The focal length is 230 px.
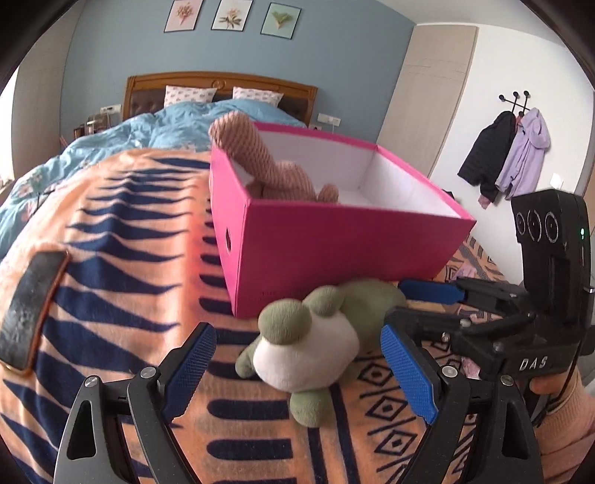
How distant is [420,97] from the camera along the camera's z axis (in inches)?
59.90

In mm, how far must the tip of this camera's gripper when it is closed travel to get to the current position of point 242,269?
48

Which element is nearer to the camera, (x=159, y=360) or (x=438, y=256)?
(x=159, y=360)

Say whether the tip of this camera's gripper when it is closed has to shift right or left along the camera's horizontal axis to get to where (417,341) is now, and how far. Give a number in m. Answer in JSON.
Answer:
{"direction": "right", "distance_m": 0.070}

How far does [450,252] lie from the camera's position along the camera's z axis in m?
0.260

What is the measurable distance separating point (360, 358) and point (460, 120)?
203.5 centimetres

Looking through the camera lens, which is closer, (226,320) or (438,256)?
(226,320)

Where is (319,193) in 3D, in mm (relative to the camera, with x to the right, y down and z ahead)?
(19, -63, 201)

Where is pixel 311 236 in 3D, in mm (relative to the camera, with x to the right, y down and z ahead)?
(7, -16, 140)

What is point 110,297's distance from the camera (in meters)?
0.149

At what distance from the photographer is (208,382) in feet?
0.429

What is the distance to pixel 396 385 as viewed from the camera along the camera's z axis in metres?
0.165

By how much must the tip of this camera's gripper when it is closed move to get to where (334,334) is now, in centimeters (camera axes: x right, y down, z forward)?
(2.2, 0.9, 0.3)

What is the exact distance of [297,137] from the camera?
317mm

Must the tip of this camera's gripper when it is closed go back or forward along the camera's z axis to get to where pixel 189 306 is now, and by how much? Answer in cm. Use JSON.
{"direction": "forward", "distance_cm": 3.5}

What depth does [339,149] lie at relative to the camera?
35.8cm

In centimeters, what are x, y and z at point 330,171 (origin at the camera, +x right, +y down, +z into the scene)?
(5.7, -16.4, 38.7)

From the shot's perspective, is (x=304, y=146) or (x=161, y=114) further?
(x=161, y=114)

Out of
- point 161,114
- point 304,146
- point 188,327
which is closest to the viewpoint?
point 188,327

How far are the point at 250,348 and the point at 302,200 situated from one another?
0.135 meters

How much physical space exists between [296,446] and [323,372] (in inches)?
2.27

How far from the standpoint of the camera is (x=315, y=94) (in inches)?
67.84

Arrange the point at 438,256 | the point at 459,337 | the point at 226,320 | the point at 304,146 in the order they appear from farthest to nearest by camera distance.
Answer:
the point at 304,146 > the point at 438,256 > the point at 226,320 > the point at 459,337

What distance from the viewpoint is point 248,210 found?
0.364 feet

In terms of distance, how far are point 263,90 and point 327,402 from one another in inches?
86.50

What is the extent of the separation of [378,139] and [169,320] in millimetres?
2675

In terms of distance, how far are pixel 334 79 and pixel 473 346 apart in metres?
2.421
